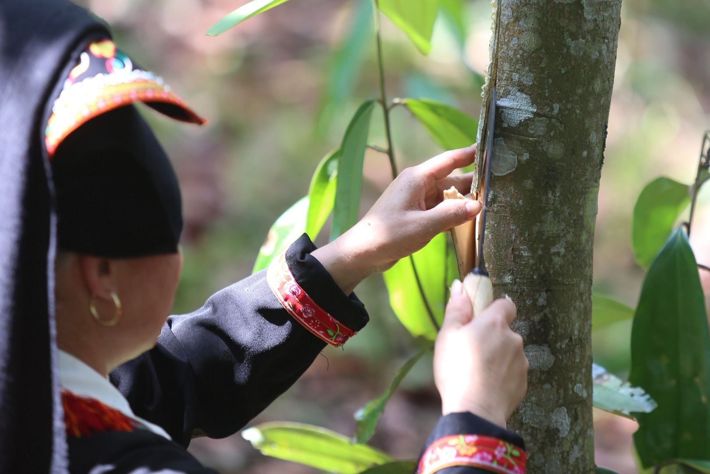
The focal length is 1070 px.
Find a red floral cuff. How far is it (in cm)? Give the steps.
Pixel: (304, 305)
Edge pixels: (268, 267), (342, 344)
Apparent size = sqrt((342 - 268)^2 + (344 - 267)^2) = 107 px
Real size ≈ 11.3 cm
Distance = focal length * real size / apparent size = 1070 * 11.3 / 107 = 113.0 cm
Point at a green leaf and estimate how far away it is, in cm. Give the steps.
Pixel: (673, 360)
Edge pixels: (675, 229), (678, 457)
Apparent size = sqrt((678 - 675)^2 + (457 - 229)^2) = 228 px
Real size ≈ 25.0 cm
Distance = focal length * real size / apparent size = 1070 * 25.0 / 228 = 117.3 cm
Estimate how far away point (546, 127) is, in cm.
101.4
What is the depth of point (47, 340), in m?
0.853
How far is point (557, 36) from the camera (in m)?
1.002
